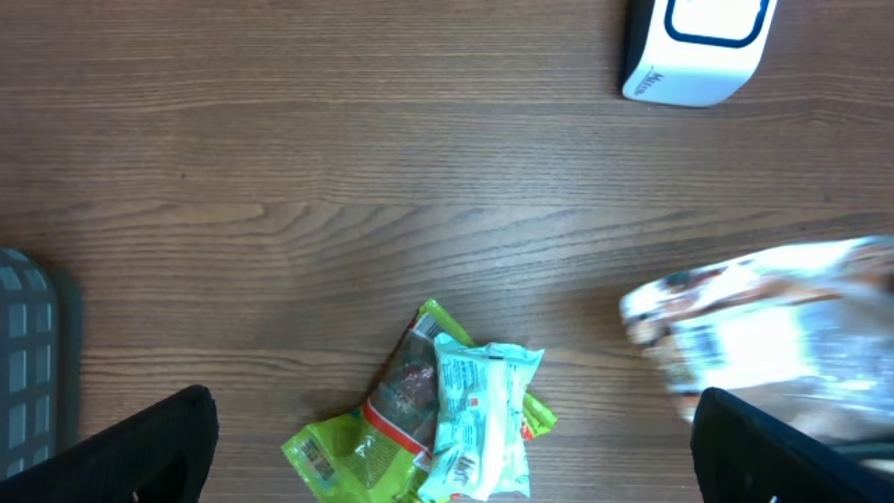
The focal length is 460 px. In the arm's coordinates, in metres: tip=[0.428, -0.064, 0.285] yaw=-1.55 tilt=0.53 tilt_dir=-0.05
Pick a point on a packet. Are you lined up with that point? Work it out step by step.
Packet: pixel (358, 454)
Spot straight below the gripper: (433, 317)
Gap right in the image ≈ -0.054 m
Gap up in the image ≈ -0.098 m
Image right, in the arm's axes = (cos(yaw), sin(yaw)) = (cos(-1.55), sin(-1.55)) = (0.021, -1.000)
Image up, in the arm's axes = (-sin(yaw), cos(yaw)) = (1.000, 0.021)
Move = gap right × image right + gap up × image up = -0.054 × (0.021, -1.000) + (-0.098) × (1.000, 0.021) = (-0.099, 0.052) m
New position = tip + move = (0.428, -0.064) + (-0.099, 0.052) = (0.329, -0.012) m
Length of the move = √((-0.099)² + 0.052²) = 0.112 m
Lined up (within 0.02 m)? 0.112 ≥ 0.02, so no
